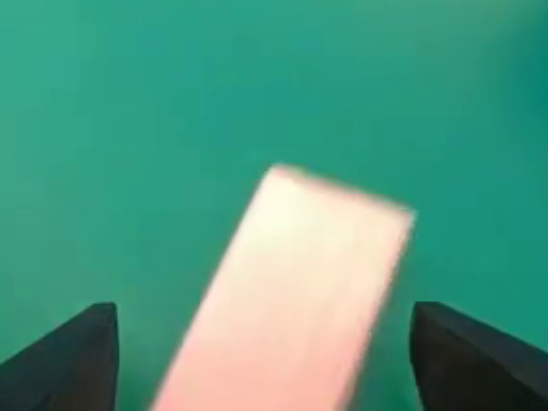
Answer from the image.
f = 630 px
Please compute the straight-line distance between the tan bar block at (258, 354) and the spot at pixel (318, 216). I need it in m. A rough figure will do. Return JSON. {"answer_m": 0.03}
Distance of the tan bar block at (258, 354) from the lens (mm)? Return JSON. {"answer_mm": 110}
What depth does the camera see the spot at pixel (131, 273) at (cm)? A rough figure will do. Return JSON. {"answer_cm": 13}
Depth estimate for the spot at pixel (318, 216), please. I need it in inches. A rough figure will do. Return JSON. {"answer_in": 5}
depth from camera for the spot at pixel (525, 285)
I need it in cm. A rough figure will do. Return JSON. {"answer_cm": 14}
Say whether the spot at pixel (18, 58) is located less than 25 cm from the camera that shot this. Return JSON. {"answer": true}
